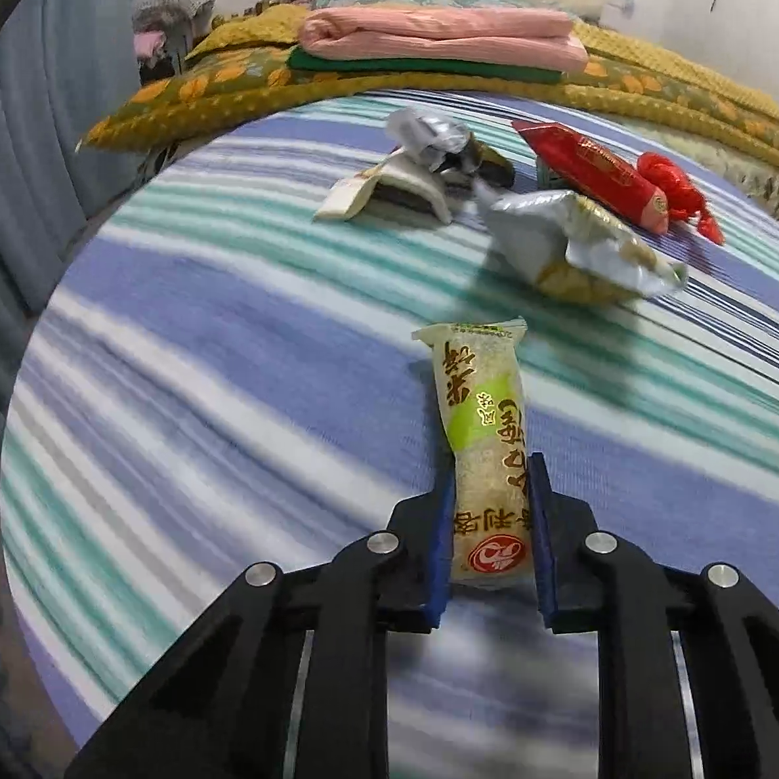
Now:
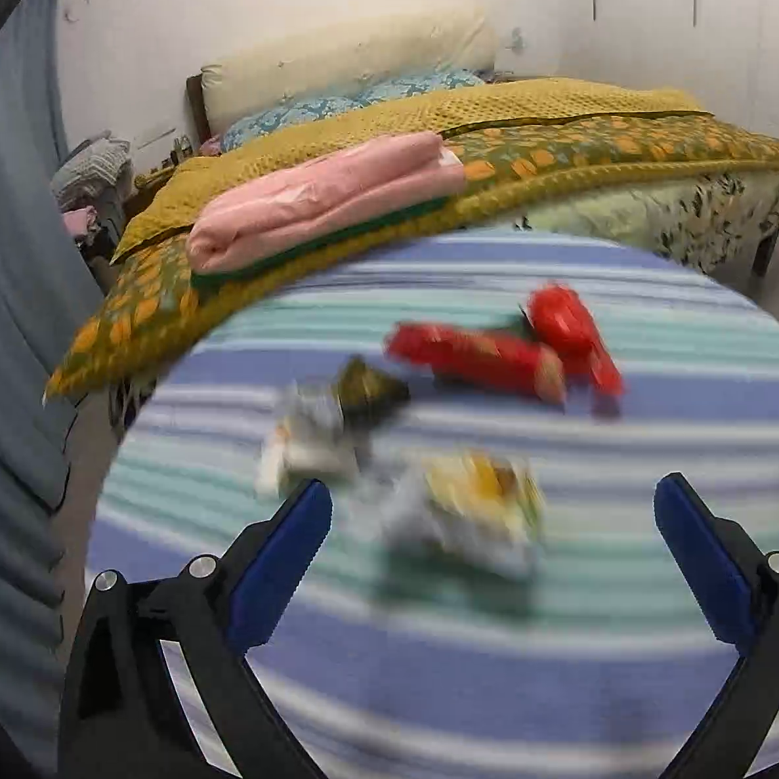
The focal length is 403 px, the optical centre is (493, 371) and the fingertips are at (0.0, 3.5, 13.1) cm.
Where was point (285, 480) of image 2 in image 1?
[363, 202]
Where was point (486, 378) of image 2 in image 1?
[597, 187]
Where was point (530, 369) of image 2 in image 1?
[643, 192]
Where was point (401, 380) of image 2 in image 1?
[508, 160]
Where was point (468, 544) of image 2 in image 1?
[596, 258]
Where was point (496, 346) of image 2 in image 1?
[616, 163]
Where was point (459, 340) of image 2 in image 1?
[583, 143]
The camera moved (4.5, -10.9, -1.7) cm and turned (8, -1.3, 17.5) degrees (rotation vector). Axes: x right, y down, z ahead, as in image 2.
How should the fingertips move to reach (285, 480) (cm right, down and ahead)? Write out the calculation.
In image 1: (363, 202)
Lens distortion: too large to triangulate
Depth by eye: about 23.1 cm
Right of the camera: about -13.6 cm
Down from the camera: about 7.1 cm
From the fingertips = (right, down, depth) - fingertips = (-13.6, 7.1, 23.1) - (0.0, 3.5, 13.1) = (-13.6, 3.6, 10.0) cm
If I closed now, would that point be between the fingertips? no
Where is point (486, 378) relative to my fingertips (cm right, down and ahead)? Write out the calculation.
In image 1: (597, 187)
Lens distortion: too large to triangulate
Depth by eye: about 27.6 cm
Right of the camera = (x - centre x) * depth / focal length = (486 - 493) * 27.6 / 403 = -0.5 cm
Down from the camera = (y - centre y) * depth / focal length = (378 - 371) * 27.6 / 403 = 0.5 cm
From the fingertips = (right, down, depth) - fingertips = (-0.5, 0.5, 27.6) - (0.0, 3.5, 13.1) = (-0.5, -3.0, 14.5) cm
If I closed now, would that point be between the fingertips? no
